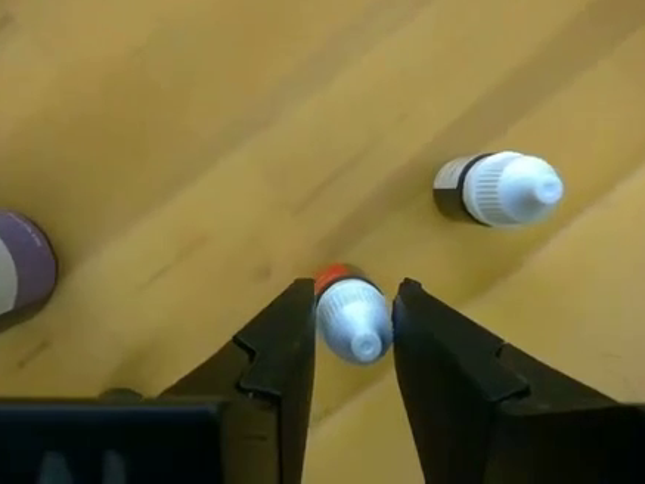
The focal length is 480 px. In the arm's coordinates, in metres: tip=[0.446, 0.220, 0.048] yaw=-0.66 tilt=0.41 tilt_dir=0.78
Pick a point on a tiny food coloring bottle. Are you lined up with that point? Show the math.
Tiny food coloring bottle: at (350, 316)
Going straight down, the gripper lands at: (362, 305)
Error right in the image ≈ -0.004 m
Error up in the image ≈ 0.000 m
Image right, in the arm's axes = (cos(yaw), sin(yaw)) = (cos(-0.66), sin(-0.66)) = (0.790, -0.613)
Image up, in the arm's axes = (-sin(yaw), cos(yaw)) = (0.613, 0.790)
Move = error right × image right + error up × image up = -0.004 × (0.790, -0.613) + 0.000 × (0.613, 0.790) = (-0.003, 0.002) m
Goal = tip + move = (0.446, 0.220) + (-0.003, 0.002) = (0.443, 0.222) m
Distance to move = √((-0.003)² + 0.002²) = 0.004 m
Lined up (within 0.02 m)? 0.004 < 0.02, so yes
